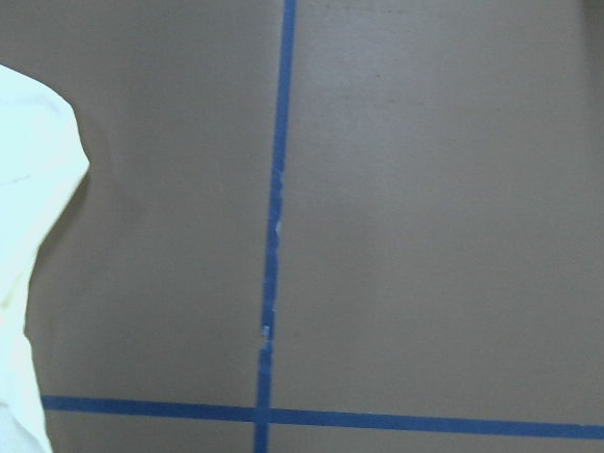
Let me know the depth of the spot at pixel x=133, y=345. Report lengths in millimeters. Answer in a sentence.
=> The spot at pixel x=133, y=345 sits about 345 mm away.
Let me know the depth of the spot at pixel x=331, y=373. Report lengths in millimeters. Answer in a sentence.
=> The spot at pixel x=331, y=373 sits about 348 mm away.
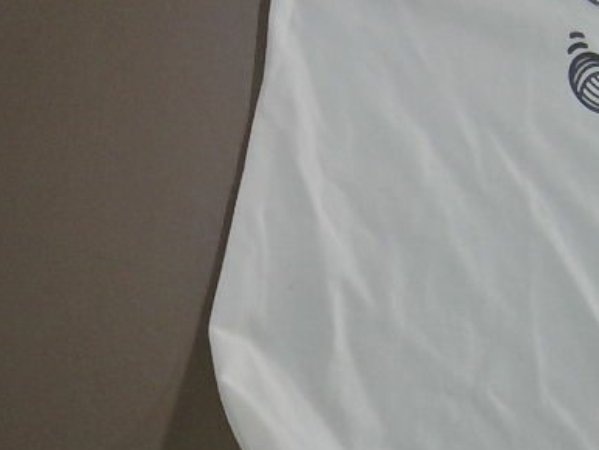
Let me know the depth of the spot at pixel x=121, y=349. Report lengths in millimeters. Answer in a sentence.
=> The spot at pixel x=121, y=349 sits about 214 mm away.
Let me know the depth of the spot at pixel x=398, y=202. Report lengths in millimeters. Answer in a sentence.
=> The spot at pixel x=398, y=202 sits about 273 mm away.
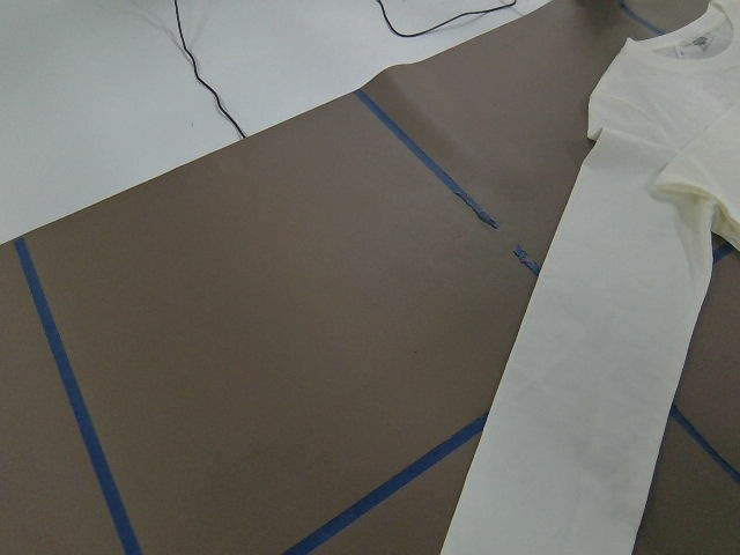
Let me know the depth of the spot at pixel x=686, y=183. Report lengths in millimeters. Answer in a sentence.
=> The spot at pixel x=686, y=183 sits about 557 mm away.
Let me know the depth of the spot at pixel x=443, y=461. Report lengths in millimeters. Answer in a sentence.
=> The spot at pixel x=443, y=461 sits about 421 mm away.
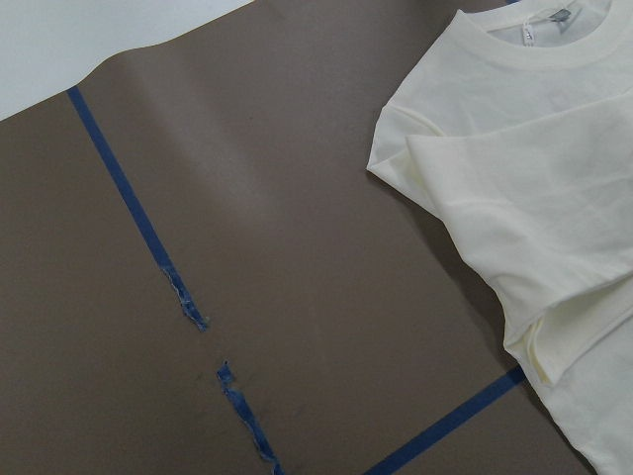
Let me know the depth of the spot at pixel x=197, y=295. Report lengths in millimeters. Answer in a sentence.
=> The spot at pixel x=197, y=295 sits about 345 mm away.
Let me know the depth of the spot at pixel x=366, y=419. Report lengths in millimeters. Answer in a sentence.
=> The spot at pixel x=366, y=419 sits about 313 mm away.
